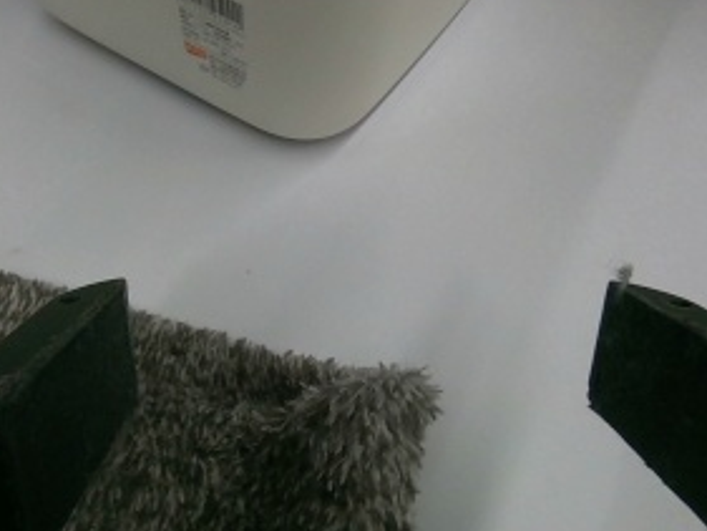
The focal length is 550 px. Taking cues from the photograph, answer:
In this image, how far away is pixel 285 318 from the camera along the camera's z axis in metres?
0.185

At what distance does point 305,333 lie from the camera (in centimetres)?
18.3

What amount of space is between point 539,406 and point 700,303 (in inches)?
3.15

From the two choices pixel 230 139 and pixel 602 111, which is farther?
pixel 602 111

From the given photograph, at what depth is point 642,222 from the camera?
0.226 m

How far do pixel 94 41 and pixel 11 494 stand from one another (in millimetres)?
234

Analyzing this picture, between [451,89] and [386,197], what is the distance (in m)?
0.071

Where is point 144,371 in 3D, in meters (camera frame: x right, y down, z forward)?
(-0.063, 0.032, 0.160)

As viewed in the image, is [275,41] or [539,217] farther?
[539,217]

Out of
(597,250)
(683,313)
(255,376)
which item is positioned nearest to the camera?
(683,313)

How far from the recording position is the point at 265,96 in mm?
199

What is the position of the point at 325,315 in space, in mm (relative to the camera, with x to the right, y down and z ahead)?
(-10, 17, 187)

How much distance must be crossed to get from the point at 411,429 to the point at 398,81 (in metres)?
0.180

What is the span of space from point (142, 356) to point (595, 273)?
0.537 feet

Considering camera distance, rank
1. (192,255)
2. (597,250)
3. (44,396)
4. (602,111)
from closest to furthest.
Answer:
(44,396) < (192,255) < (597,250) < (602,111)

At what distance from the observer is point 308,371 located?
15.1 centimetres

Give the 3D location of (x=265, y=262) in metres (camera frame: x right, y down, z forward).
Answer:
(-0.032, -0.001, 0.194)

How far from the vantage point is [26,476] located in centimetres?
6.2

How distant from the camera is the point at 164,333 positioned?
0.167m

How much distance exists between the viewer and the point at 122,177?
0.205 m

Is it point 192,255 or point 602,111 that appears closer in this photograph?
point 192,255

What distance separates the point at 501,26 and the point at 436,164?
0.332 ft

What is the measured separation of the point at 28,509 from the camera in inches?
2.43
